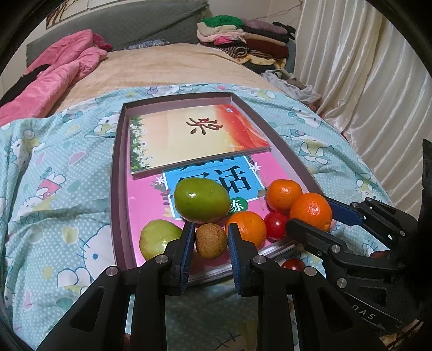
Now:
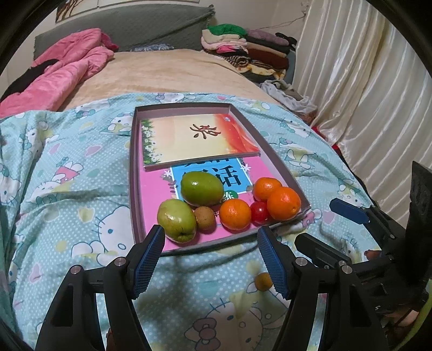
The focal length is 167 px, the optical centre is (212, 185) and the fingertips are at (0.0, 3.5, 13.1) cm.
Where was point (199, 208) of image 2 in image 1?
[201, 226]
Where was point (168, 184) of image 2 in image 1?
[161, 194]
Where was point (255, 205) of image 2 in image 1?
[270, 217]
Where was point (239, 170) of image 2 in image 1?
[248, 171]
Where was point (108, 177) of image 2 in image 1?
[90, 190]
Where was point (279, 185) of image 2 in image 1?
[299, 189]
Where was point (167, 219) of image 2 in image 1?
[150, 247]
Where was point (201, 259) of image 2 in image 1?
[202, 295]
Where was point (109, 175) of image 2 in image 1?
[91, 188]
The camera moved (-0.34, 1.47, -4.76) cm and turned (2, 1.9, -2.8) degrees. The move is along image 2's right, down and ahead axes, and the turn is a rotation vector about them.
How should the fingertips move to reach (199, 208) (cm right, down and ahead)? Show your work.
In image 1: (201, 226)
Lens distortion: small
Without the rotation = (201, 226) rotated by (-2, -1.9, 2.8) degrees = (193, 232)
Shift in y = 232 − 208 = 24 px
Pixels from centre = 232 − 185 = 47 px
Depth = (focal length × move down − pixels from centre × move ahead) ÷ shift = (167 × 1.47 − 47 × (-4.76)) ÷ 24 = (245.49 − (-223.72)) ÷ 24 = 469.21 ÷ 24 = 19.6 cm
Right of the camera = (x − centre x) × depth ÷ focal length = (199 − 212) × 19.6 ÷ 167 = -1.5 cm
Down from the camera = (y − centre y) × depth ÷ focal length = (208 − 185) × 19.6 ÷ 167 = 2.7 cm
From the fingertips = (right, down, depth) − fingertips = (-1.5, 2.7, 19.6) − (0.0, 3.5, 13.1) = (-1.5, -0.8, 6.5) cm
Between the fingers? no
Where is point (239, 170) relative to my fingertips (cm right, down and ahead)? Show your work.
In image 1: (248, 171)
Lens distortion: small
Without the rotation = (248, 171) rotated by (-2, -1.9, 2.8) degrees = (243, 179)
Shift in y = 179 − 170 = 9 px, too small to triangulate
Depth by eye ≈ 26.7 cm
Right of the camera = (x − centre x) × depth ÷ focal length = (239 − 212) × 26.7 ÷ 167 = 4.3 cm
Down from the camera = (y − centre y) × depth ÷ focal length = (170 − 185) × 26.7 ÷ 167 = -2.4 cm
From the fingertips = (right, down, depth) − fingertips = (4.3, -2.4, 26.7) − (0.0, 3.5, 13.1) = (4.3, -5.9, 13.6) cm
Between the fingers? no
